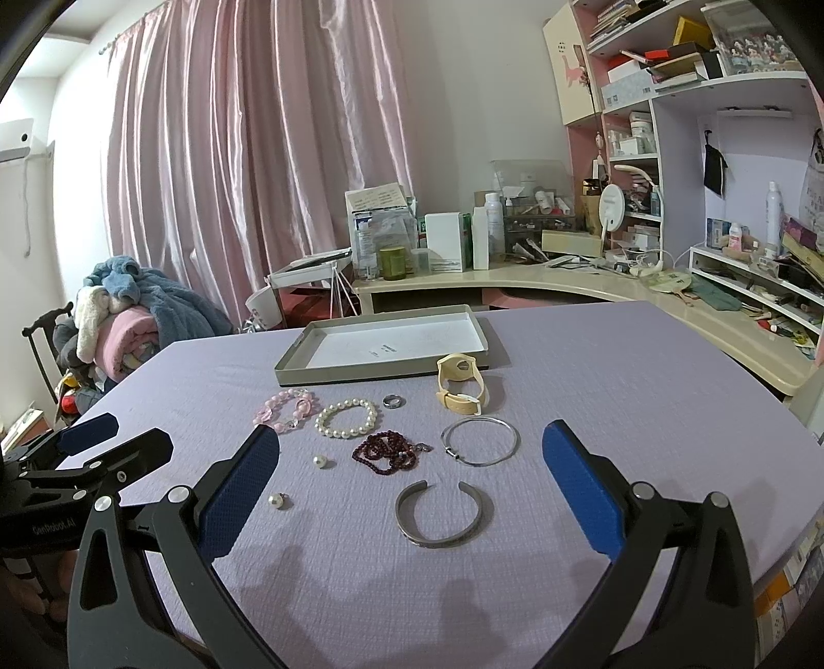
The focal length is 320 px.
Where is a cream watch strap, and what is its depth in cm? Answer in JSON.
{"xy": [453, 368], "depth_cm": 38.0}
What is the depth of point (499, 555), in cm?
17.6
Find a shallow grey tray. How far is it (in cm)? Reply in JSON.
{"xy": [396, 345], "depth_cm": 51.2}
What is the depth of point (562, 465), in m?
0.089
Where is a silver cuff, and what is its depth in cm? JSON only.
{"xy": [418, 486], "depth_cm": 24.3}
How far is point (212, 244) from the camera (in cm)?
115.1
